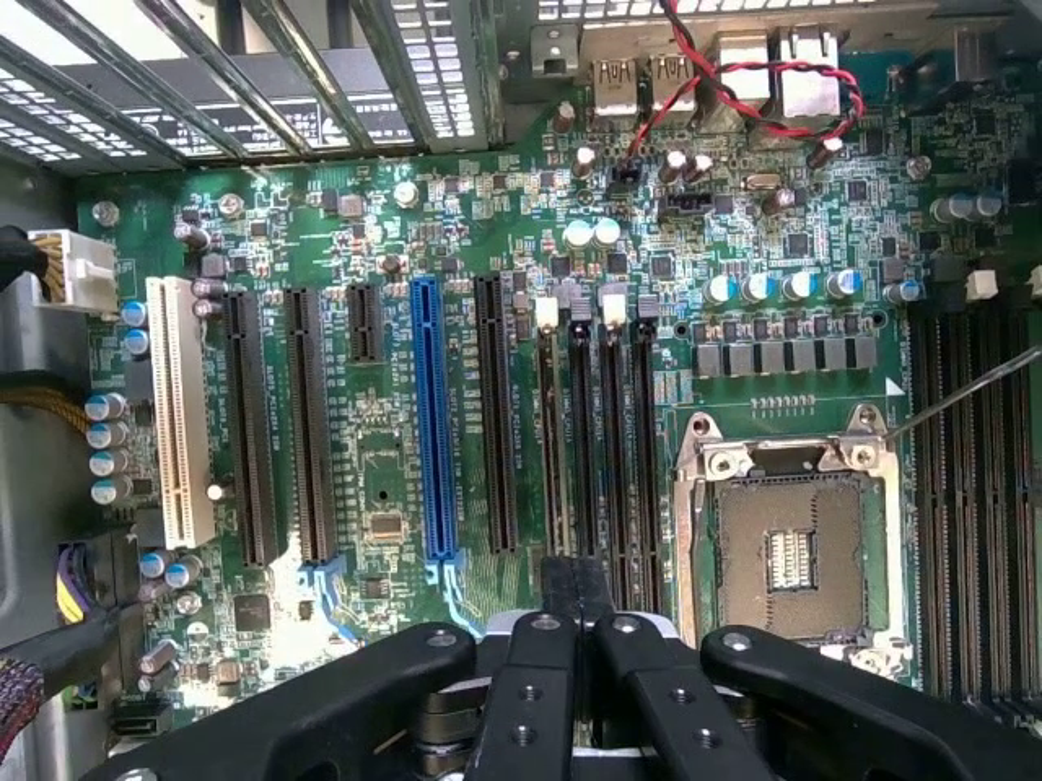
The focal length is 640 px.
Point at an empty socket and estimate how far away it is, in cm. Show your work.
Location: (798, 554)
Edge pixels: (722, 557), (860, 557)
Size in the image = 860 − 722 = 138 px
True size ≈ 4.7 cm
Distance = focal length × true size / size in the image = 640 × 4.7 / 138 = 21.8 cm
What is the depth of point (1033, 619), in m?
0.22
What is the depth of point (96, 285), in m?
0.20
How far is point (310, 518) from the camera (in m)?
0.21
